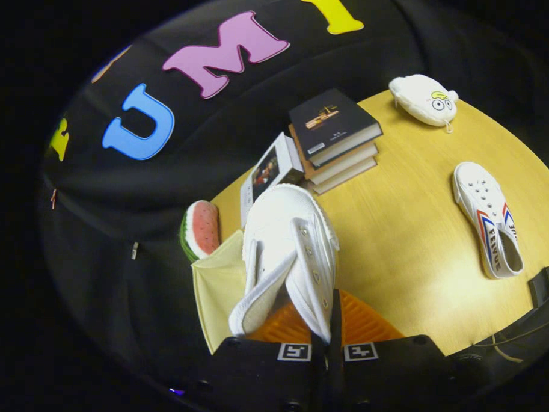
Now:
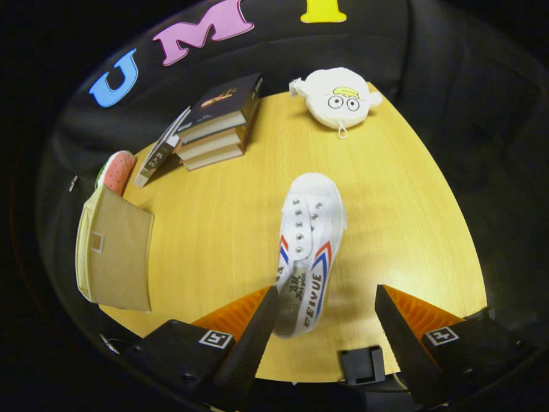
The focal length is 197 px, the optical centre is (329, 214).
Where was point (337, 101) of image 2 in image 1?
[439, 104]
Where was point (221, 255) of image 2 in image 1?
[422, 250]
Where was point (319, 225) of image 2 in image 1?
[493, 194]
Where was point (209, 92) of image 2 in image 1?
[294, 115]
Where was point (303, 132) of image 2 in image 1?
[415, 134]
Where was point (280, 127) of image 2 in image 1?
[390, 134]
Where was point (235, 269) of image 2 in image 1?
[442, 255]
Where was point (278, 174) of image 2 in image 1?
[426, 172]
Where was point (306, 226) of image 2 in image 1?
[488, 197]
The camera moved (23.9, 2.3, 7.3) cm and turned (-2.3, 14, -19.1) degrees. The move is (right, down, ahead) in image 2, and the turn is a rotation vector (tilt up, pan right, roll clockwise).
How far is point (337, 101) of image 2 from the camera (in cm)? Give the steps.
In image 1: (439, 104)
Lens distortion: too large to triangulate
Depth by eye ≈ 32.1 cm
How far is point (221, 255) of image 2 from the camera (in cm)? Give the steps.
In image 1: (422, 250)
Lens distortion: too large to triangulate
Depth by eye ≈ 29.3 cm
